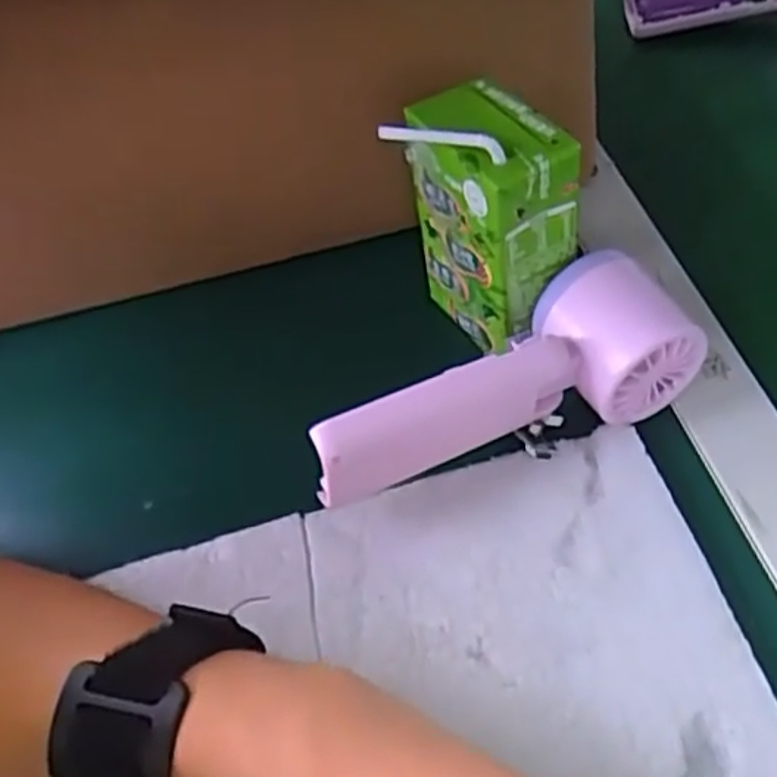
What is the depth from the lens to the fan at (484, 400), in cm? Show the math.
Edges: (325, 506), (664, 290)
True size across the line of sight: about 16.2 cm
Size in the image = sqrt((664 - 325)^2 + (506 - 290)^2) = 402 px
Focal length: about 870 px
Distance from the camera = focal length * true size / size in the image = 870 * 16.2 / 402 = 35.1 cm
